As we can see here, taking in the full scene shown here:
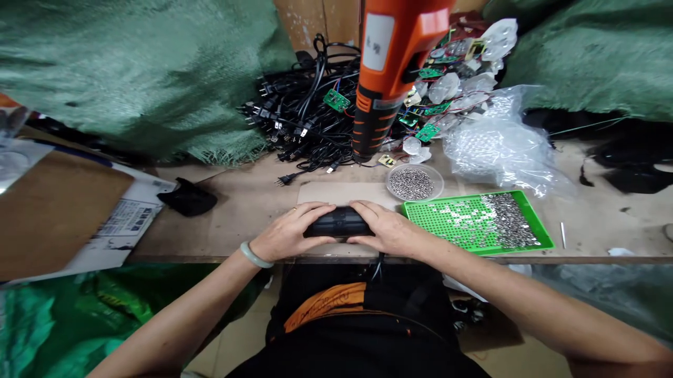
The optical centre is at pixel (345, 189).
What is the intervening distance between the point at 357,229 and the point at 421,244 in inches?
4.10

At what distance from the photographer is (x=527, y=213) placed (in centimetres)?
34.0

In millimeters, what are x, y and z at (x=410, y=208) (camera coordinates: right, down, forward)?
(140, 54, 361)

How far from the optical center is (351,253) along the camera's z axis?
345mm

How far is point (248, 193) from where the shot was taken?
16.22 inches

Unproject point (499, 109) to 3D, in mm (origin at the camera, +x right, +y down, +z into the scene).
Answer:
(333, -230, 360)

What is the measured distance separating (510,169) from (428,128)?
0.614 feet

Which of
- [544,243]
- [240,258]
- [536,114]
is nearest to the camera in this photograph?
[240,258]

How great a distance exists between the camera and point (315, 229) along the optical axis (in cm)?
29.6

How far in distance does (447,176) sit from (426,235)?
22.2cm

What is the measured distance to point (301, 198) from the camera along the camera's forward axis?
1.297 feet

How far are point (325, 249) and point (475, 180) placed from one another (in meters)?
0.375

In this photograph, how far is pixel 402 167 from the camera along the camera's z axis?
0.375 meters

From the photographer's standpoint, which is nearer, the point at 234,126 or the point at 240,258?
the point at 240,258

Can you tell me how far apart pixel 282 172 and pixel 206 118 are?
19.3cm

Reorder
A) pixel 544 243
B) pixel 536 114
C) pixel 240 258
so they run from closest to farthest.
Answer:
pixel 240 258 < pixel 544 243 < pixel 536 114

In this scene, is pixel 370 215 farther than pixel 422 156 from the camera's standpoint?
No

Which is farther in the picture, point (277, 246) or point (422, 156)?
point (422, 156)

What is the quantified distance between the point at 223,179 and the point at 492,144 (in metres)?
0.611

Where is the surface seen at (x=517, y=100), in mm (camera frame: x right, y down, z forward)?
(377, -260, 366)

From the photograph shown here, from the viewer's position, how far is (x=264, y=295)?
77.9cm

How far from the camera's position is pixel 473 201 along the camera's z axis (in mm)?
364

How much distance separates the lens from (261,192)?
41.0cm
